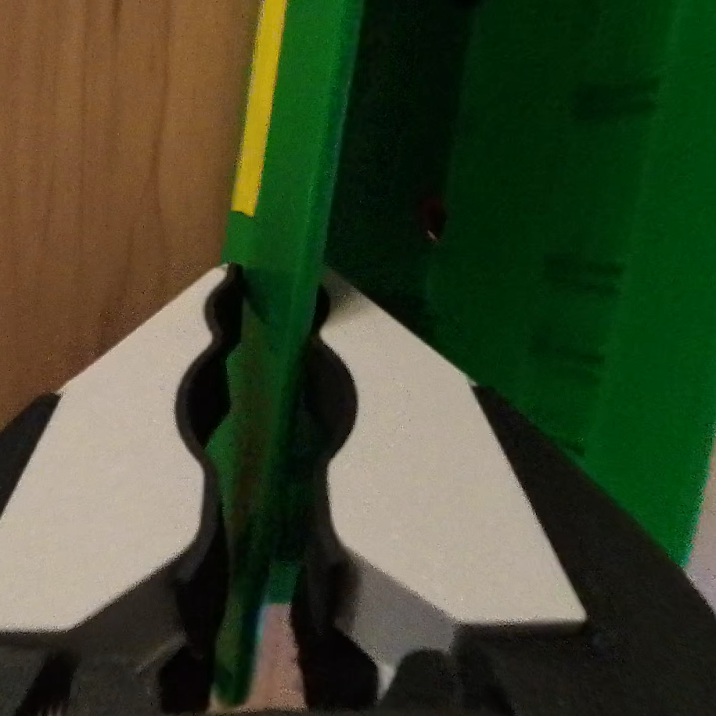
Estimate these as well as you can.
- How far does the camera sit from the spot at pixel column 451, row 318 in cm? Number only.
= 22.0
- depth from camera for the spot at pixel column 34, row 354
Answer in cm. Number only.
= 17.7
- depth of the spot at pixel column 595, row 643
Answer in cm. Number only.
= 6.8
- In the actual world, the spot at pixel column 124, row 480 is how far from the spot at pixel column 451, row 318 in cm? Number only.
= 15.7
